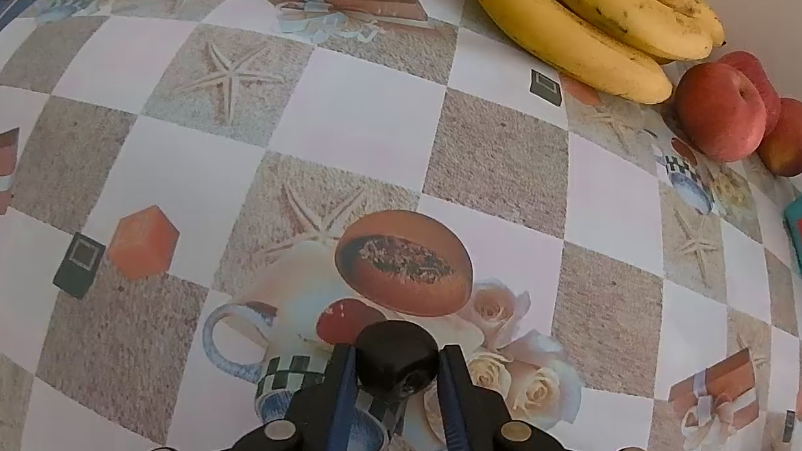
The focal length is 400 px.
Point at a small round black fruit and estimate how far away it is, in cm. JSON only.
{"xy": [398, 356], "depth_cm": 11.8}
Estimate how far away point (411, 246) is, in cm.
15.4
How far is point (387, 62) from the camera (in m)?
0.182
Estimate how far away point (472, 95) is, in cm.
18.4
